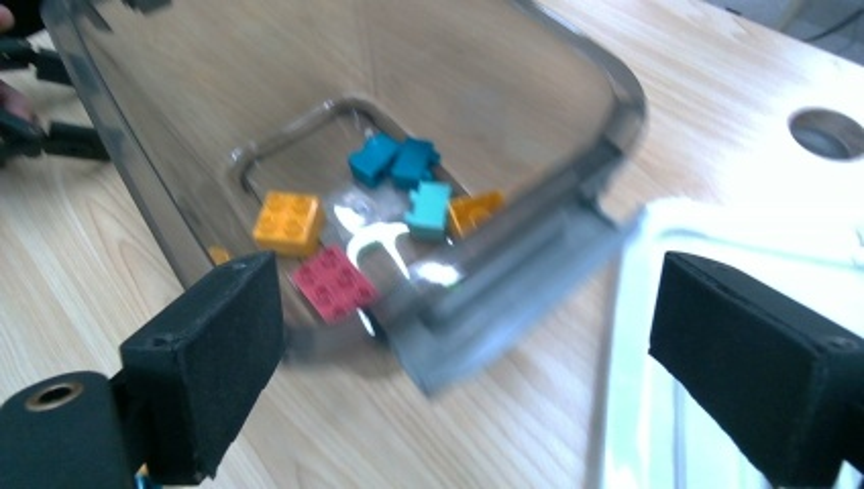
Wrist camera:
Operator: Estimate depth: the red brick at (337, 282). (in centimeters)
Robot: about 24.6 cm
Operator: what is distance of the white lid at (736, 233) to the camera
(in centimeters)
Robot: about 26.0 cm
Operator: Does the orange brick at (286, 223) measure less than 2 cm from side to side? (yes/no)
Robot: no
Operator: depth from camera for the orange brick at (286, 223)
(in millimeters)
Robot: about 256 mm
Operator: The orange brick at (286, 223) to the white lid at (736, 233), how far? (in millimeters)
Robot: about 264 mm
